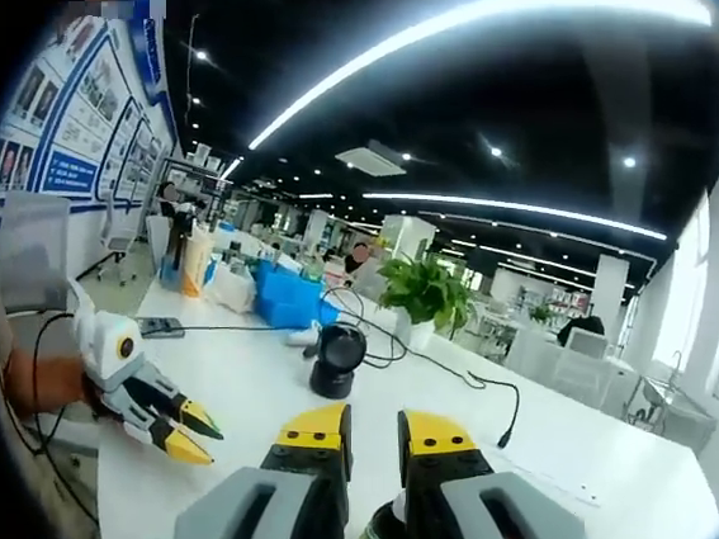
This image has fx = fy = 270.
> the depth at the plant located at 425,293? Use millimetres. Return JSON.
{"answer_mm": 840}
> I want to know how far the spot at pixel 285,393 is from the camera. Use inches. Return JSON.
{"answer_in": 16.4}
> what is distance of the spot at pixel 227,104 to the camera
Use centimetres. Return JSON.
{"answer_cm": 353.5}
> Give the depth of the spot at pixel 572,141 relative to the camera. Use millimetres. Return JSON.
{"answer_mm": 1840}
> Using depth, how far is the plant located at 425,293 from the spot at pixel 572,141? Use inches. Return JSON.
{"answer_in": 101.2}
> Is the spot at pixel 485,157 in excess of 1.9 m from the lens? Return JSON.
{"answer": true}
